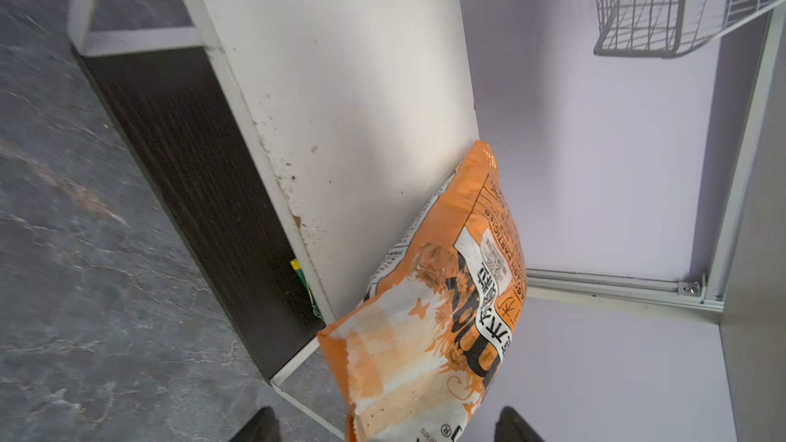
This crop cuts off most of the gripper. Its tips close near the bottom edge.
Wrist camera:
[INFO] forward reach from the fingertips to the bag seen at (413, 353) (centimetres): 4
[INFO] the bag seen at (413, 353) side relative to gripper (left/right): right
